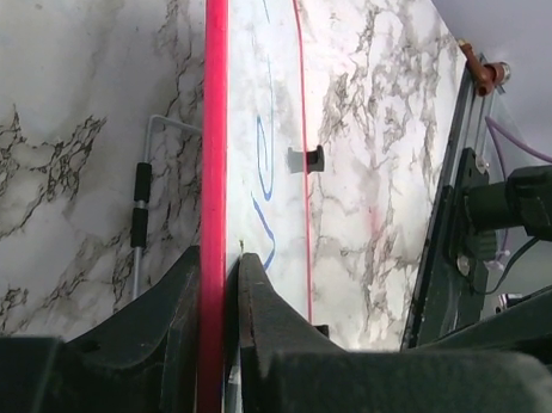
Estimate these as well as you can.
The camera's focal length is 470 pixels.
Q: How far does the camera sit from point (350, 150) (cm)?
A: approximately 50.7 cm
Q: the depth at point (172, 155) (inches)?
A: approximately 13.5 in
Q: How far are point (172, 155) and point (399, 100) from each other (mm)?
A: approximately 365 mm
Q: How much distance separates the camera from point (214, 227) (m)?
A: approximately 0.121 m
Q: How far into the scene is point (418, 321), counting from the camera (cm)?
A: approximately 53.9 cm
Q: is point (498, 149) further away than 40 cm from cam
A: yes
